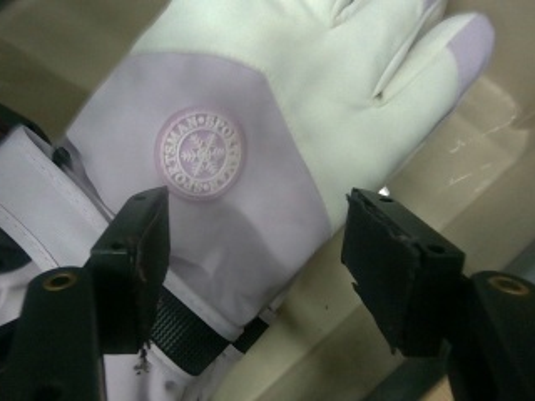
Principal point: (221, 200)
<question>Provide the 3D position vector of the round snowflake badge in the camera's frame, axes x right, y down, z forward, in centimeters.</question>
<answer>[-0.6, -1.9, 11.7]</answer>
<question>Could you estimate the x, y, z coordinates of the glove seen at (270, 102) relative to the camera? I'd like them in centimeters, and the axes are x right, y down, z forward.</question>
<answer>[1.6, -3.2, 12.0]</answer>
